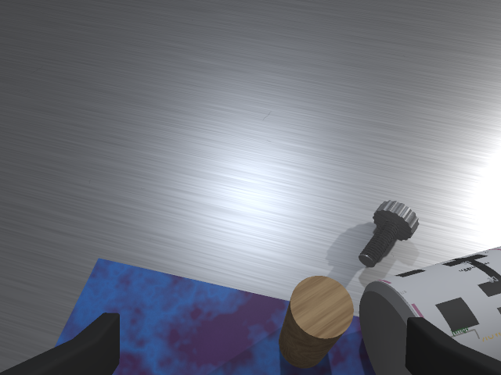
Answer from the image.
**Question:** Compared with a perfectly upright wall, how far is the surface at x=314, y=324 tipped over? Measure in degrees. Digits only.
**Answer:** 90

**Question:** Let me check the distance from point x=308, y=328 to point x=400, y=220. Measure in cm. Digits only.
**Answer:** 12

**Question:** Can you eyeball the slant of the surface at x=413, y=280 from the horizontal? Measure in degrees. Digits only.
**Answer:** 46

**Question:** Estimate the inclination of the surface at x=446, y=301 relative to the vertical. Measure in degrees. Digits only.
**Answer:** 73

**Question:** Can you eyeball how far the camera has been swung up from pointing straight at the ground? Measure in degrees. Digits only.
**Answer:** 35

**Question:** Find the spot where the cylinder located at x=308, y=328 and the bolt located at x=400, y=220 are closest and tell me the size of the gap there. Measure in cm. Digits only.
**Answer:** 5

